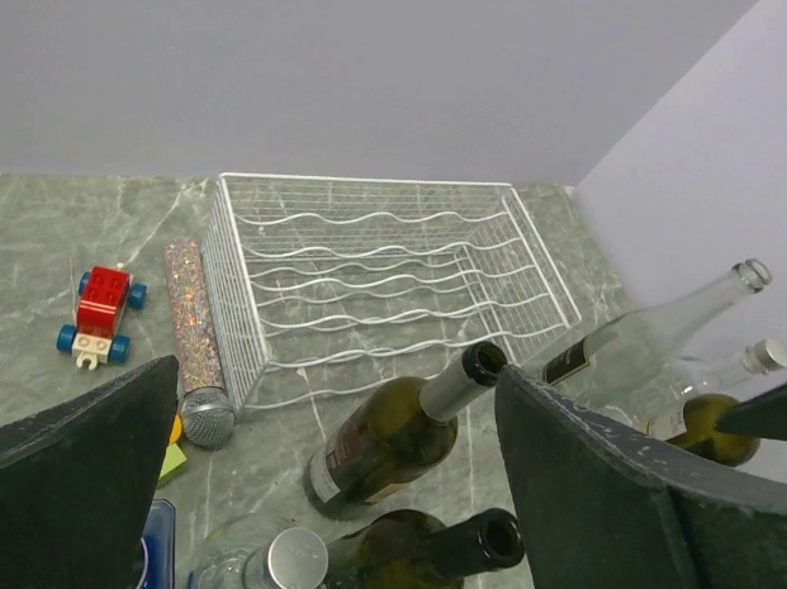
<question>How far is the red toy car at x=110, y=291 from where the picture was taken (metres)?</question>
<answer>0.511 metres.</answer>
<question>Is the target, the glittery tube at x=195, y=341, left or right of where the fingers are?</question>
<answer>Left.</answer>
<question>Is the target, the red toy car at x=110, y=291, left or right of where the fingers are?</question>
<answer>Left.</answer>
